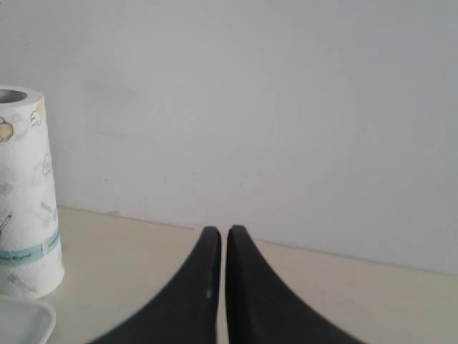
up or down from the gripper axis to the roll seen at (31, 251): down
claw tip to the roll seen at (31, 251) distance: 388 millimeters
